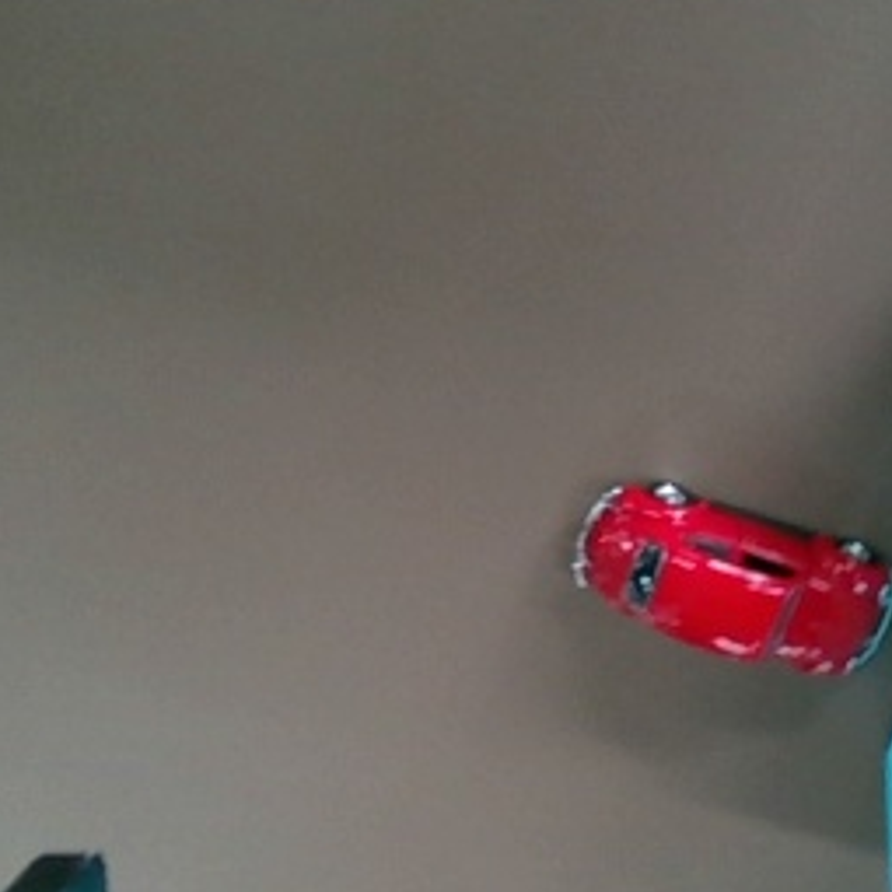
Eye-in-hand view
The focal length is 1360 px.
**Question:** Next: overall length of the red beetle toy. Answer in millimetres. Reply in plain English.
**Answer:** From one end to the other, the red beetle toy is roughly 109 mm.

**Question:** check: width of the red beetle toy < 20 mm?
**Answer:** Nope

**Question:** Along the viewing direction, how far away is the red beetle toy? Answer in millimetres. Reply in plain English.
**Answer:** Measured from the camera, the red beetle toy is 448 mm away.

